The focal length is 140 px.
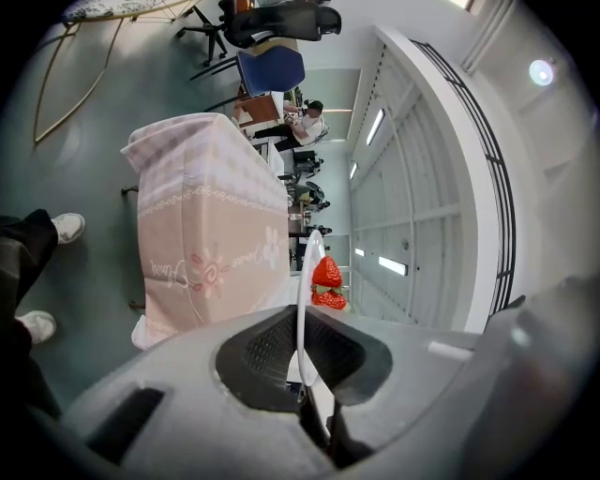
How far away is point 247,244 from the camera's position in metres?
0.390

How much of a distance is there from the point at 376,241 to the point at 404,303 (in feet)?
6.675

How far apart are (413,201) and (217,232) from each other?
9.885 feet

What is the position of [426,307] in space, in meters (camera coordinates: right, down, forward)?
(2.153, 1.201, 1.807)

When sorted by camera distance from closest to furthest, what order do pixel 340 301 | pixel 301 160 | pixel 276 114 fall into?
pixel 340 301
pixel 276 114
pixel 301 160

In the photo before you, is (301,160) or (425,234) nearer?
(425,234)

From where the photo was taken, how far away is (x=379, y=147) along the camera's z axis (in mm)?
2941

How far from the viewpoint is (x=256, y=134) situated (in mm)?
2167

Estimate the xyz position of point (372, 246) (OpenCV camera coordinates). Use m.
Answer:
(2.399, 0.296, 4.407)

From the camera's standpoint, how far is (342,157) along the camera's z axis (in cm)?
499.3

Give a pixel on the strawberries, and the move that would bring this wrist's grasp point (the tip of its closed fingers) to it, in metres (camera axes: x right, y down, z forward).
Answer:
(326, 273), offset (0.019, -0.017, 0.030)

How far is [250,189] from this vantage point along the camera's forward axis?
0.415 m

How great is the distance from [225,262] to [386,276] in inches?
163.68

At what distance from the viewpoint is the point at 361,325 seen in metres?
0.068

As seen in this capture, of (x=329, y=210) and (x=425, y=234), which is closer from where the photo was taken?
(x=425, y=234)

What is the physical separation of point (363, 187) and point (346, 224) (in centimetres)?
152.9

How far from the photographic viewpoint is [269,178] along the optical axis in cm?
56.9

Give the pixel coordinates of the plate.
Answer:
(303, 291)

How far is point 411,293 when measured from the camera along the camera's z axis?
6.682ft
